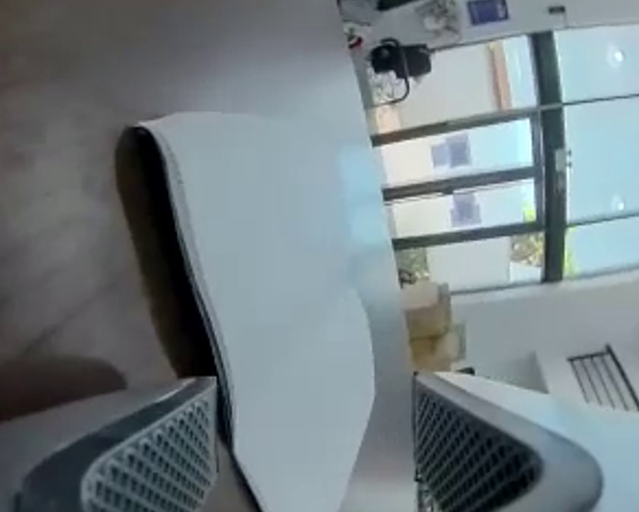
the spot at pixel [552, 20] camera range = 2.64 m.
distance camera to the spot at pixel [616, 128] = 3.18 m.
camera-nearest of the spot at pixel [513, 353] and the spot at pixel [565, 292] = The spot at pixel [565, 292].
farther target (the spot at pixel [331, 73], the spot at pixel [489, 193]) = The spot at pixel [489, 193].
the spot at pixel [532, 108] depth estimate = 3.36 m.
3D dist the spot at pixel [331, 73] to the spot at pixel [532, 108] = 4.22 m.
